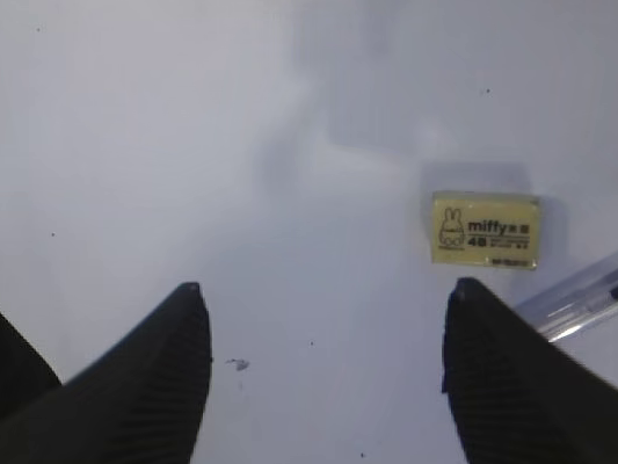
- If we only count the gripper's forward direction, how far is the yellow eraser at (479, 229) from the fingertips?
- About 54mm.
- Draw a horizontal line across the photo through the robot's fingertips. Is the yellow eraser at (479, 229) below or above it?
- Above.
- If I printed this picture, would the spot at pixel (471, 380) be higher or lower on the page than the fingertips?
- Lower.
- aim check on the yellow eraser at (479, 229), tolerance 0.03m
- No.
